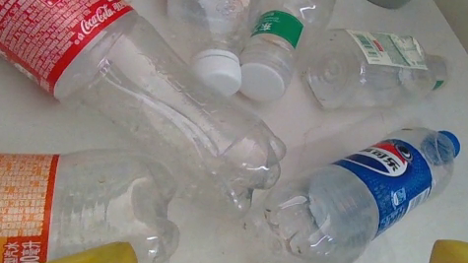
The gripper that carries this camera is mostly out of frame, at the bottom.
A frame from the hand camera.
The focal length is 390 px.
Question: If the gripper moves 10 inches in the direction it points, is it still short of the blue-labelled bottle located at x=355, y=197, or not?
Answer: no

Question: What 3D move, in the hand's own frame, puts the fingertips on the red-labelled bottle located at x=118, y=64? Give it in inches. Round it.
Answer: 3 inches left, 1 inch up and 4 inches forward

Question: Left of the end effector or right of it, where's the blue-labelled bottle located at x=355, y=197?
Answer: right

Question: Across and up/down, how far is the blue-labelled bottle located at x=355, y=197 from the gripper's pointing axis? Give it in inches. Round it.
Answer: 2 inches right, then 3 inches down

